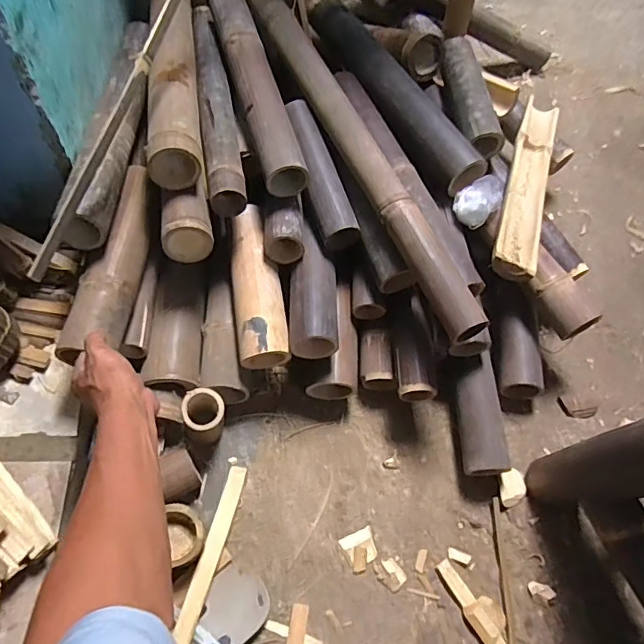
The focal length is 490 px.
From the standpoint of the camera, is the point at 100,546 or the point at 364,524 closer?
the point at 100,546

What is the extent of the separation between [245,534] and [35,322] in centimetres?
42.0

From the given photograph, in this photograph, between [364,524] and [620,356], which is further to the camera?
[620,356]

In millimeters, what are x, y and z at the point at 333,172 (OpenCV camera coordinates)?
(17, -225, 735)

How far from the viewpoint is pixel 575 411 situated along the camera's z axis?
803 mm

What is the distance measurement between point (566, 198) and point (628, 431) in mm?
617

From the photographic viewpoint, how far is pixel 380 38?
35.52 inches

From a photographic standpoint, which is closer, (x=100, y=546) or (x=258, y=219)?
(x=100, y=546)

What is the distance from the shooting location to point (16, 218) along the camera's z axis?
733 millimetres

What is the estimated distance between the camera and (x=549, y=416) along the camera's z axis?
2.610ft

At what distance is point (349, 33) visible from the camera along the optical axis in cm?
88.2

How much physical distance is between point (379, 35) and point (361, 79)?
0.388ft

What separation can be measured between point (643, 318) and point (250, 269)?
28.41 inches

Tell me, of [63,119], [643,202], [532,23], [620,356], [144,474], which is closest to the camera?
[144,474]

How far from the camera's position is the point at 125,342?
657mm

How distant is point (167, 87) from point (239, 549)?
25.31 inches

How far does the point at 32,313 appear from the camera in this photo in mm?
699

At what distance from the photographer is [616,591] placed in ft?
2.267

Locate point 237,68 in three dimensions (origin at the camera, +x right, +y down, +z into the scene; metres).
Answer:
(-0.130, -0.389, 0.746)

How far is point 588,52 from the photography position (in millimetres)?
1209

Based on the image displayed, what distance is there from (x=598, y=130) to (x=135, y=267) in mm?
1044

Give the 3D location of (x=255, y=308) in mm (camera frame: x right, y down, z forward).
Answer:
(-93, -19, 682)

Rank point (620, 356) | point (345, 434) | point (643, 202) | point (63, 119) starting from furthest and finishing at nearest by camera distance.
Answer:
point (643, 202) > point (620, 356) > point (345, 434) > point (63, 119)
